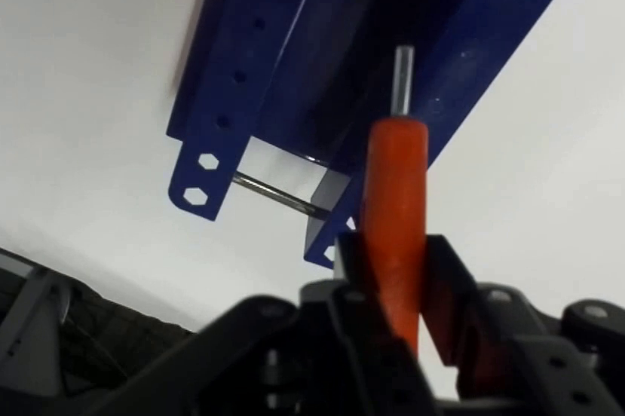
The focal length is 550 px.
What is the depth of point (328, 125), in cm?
28.9
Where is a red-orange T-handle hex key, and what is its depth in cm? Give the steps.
Pixel: (394, 190)
Endpoints: (363, 198), (425, 200)
Span in pixels = √((425 − 363)² + (200 − 198)²) = 62 px
True span ≈ 1.8 cm
Depth = focal length × true span ÷ span in pixels = 550 × 1.8 ÷ 62 = 16.0 cm
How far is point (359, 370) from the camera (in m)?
0.090
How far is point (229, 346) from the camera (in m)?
0.104
